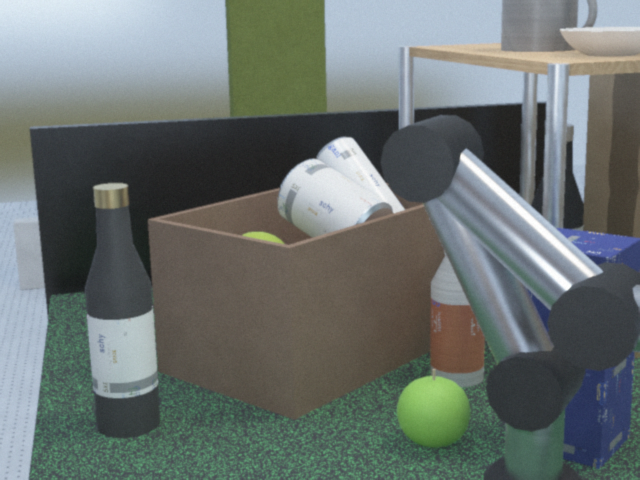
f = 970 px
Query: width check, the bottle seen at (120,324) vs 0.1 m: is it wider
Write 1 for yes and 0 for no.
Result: 0
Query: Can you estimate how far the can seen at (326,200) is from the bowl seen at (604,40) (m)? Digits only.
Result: 0.335
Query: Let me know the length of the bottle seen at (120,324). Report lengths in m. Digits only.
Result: 0.235
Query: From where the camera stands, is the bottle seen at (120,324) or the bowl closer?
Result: bottle
